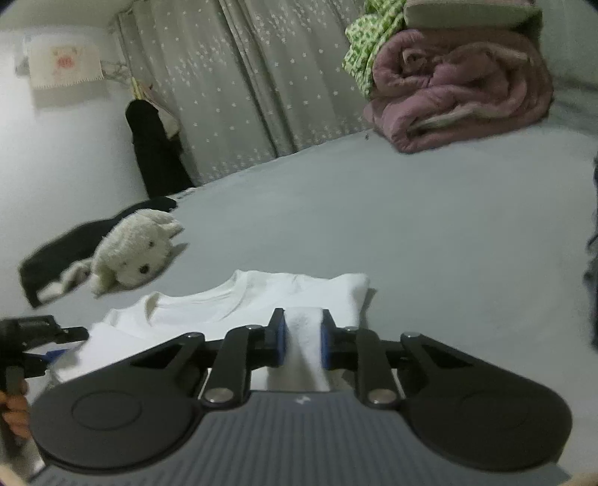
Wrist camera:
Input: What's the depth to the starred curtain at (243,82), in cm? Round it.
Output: About 180 cm.
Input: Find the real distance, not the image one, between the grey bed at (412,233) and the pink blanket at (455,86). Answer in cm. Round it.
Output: About 46 cm.
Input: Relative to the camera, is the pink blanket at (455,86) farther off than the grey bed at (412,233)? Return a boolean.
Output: True
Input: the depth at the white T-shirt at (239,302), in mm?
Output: About 248 mm.
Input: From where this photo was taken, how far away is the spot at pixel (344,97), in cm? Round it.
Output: About 178 cm.
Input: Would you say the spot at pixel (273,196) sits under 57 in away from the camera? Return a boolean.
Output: True
